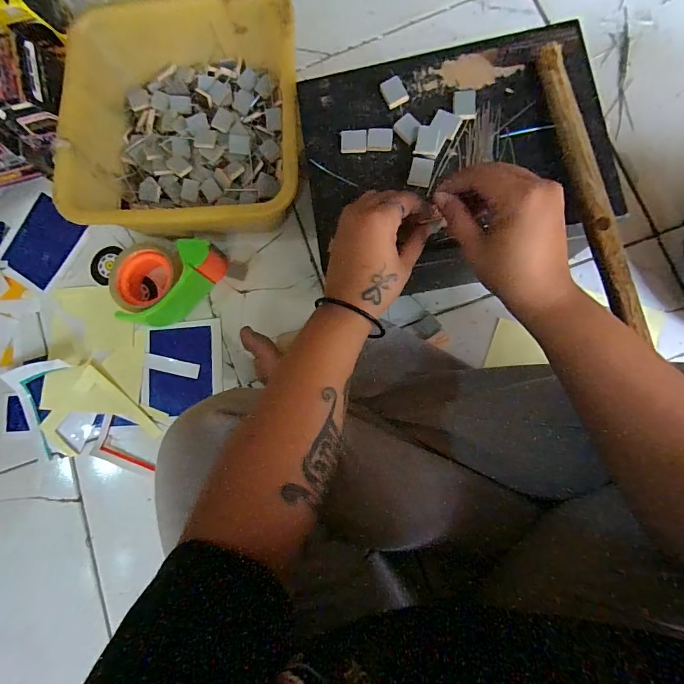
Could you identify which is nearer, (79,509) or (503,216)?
(503,216)

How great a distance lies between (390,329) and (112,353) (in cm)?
38.4

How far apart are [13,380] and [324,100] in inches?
21.42

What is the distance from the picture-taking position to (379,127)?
0.377m

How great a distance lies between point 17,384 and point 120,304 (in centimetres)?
20.4

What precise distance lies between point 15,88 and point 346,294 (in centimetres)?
49.6

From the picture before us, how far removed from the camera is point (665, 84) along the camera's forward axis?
0.502m

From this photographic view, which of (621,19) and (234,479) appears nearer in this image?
(234,479)

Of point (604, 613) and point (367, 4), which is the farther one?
point (367, 4)

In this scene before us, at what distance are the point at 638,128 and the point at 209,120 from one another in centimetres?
53.8

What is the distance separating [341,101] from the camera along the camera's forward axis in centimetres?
39.3

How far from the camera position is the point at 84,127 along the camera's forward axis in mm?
440

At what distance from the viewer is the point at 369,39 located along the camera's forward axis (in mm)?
548

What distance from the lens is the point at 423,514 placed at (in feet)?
1.190

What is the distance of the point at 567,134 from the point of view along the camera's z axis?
337 mm

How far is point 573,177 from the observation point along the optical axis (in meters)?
0.334

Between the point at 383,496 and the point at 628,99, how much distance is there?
1.906 ft

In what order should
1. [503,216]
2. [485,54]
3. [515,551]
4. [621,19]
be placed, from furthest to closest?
1. [621,19]
2. [485,54]
3. [515,551]
4. [503,216]

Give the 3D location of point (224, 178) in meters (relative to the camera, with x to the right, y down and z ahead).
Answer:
(-0.142, -0.196, 0.457)

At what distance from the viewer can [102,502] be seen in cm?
49.1

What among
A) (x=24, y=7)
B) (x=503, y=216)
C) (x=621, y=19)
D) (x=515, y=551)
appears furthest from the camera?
(x=621, y=19)

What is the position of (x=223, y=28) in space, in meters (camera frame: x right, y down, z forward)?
(-0.143, -0.375, 0.460)

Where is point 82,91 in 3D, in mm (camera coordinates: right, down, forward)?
(-302, -290, 439)
